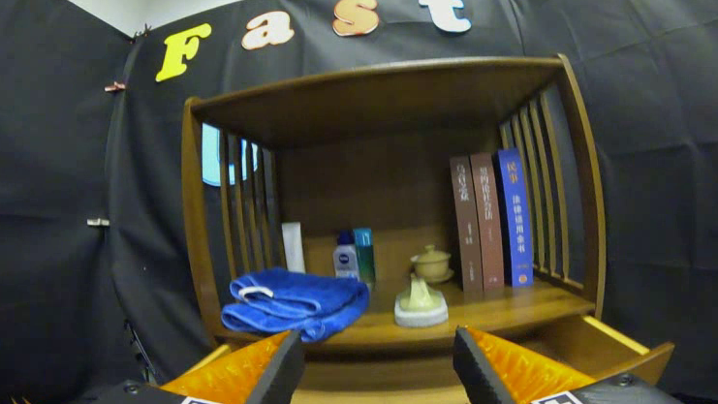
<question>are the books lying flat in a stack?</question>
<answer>no, they're standing upright</answer>
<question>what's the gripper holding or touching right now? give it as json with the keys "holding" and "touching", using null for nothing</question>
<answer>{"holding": null, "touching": null}</answer>
<question>what is distance of the spot seen at (516, 309) to the camera
In millimetres, please.</question>
<answer>381 millimeters</answer>
<question>How far from the camera would you say the blue towel seen at (294, 303) is? In millimetres, please.</question>
<answer>412 millimeters</answer>
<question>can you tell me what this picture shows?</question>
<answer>a wooden shelf with a folded blue towel, some toiletries, a small lidded cup and three thick books, in front of black cloth with colorful letters, with an open gripper with orange pads in the foreground.</answer>
<question>depth from camera for the small white bottle seen at (346, 257)
In millimetres, please.</question>
<answer>665 millimeters</answer>
